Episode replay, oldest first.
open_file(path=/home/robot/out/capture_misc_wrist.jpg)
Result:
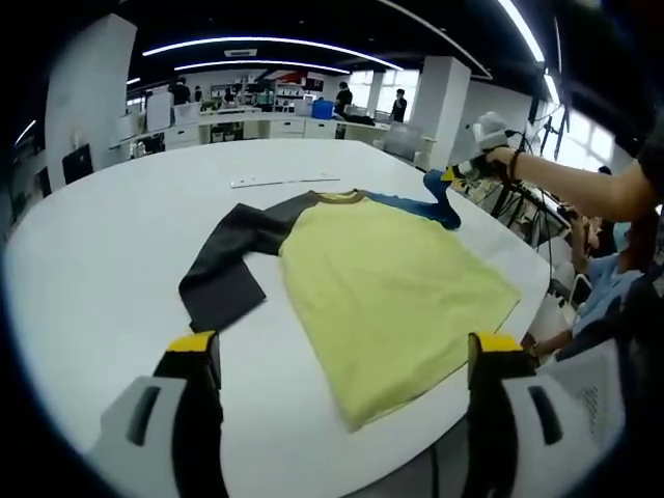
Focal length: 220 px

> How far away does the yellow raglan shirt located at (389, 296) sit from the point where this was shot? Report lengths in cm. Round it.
27 centimetres
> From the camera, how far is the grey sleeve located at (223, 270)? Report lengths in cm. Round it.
25 centimetres
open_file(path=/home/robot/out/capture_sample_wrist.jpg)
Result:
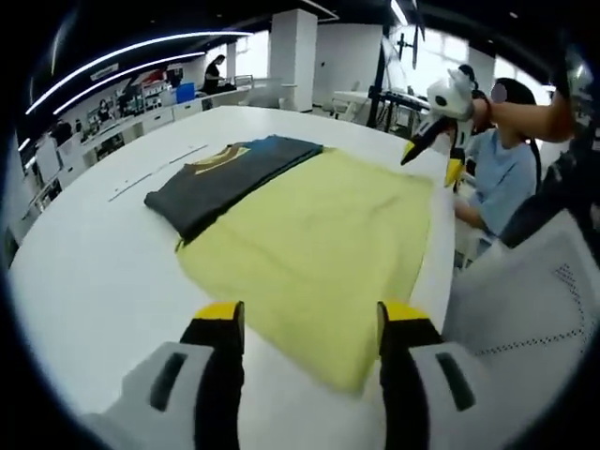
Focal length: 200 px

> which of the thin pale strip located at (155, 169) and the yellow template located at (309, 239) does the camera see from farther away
The thin pale strip
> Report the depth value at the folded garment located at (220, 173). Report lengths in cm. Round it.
31 centimetres
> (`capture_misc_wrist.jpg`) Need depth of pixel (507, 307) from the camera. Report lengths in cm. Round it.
28 centimetres
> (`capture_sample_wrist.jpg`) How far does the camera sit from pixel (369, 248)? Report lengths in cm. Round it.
21 centimetres
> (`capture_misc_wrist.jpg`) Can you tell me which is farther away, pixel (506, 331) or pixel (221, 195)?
Pixel (221, 195)
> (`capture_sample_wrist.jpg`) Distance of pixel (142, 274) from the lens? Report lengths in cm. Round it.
16 centimetres
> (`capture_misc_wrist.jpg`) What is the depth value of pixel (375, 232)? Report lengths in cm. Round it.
39 centimetres
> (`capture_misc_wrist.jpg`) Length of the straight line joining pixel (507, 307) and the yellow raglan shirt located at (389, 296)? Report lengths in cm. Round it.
22 centimetres
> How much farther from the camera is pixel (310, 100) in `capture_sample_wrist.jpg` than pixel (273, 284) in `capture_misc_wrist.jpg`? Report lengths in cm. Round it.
374 centimetres
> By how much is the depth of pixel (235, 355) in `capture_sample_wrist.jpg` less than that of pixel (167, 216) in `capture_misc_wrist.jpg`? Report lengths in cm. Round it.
26 centimetres
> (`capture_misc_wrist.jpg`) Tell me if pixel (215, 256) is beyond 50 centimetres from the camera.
No
